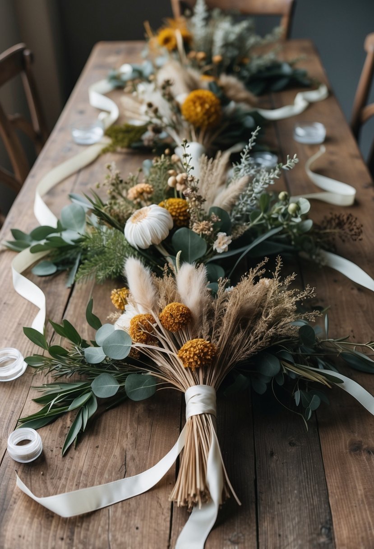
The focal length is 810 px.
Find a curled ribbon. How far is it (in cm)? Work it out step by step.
Pixel: (297, 104)
Edges: (264, 117), (328, 90)
Apparent span = sqrt((328 - 264)^2 + (117 - 90)^2) = 69 px
Real span: about 16.1 cm
Distance from the camera = focal length * real span / apparent span = 810 * 16.1 / 69 = 189.0 cm
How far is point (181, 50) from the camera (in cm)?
186.8
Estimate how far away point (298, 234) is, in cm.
135.4
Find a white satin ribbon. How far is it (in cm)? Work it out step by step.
Pixel: (48, 185)
Edges: (33, 325), (106, 81)
Apparent span = sqrt((106 - 33)^2 + (325 - 81)^2) = 255 px
Real span: about 49.0 cm
Distance from the camera = focal length * real span / apparent span = 810 * 49.0 / 255 = 155.6 cm
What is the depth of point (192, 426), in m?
1.07
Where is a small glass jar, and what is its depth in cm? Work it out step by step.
Pixel: (309, 132)
Edges: (293, 132), (325, 133)
Apparent span = sqrt((325 - 293)^2 + (133 - 132)^2) = 32 px
Real span: about 6.8 cm
Distance from the camera = focal length * real span / apparent span = 810 * 6.8 / 32 = 172.1 cm
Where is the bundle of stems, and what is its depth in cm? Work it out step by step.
Pixel: (203, 343)
Edges: (179, 504), (203, 267)
Apparent span = sqrt((203 - 179)^2 + (504 - 267)^2) = 238 px
Real span: about 33.0 cm
Distance from the camera = focal length * real span / apparent span = 810 * 33.0 / 238 = 112.3 cm
